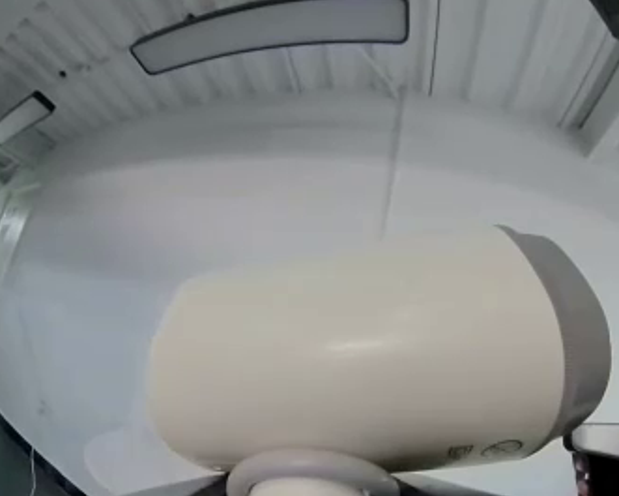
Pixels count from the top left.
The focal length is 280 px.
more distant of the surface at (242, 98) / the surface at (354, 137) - The surface at (242, 98)
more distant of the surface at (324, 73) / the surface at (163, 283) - The surface at (324, 73)
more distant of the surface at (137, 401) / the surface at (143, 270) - The surface at (143, 270)
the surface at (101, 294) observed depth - 1.41 m
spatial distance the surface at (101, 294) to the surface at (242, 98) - 1.51 m
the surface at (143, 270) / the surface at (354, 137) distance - 1.29 m
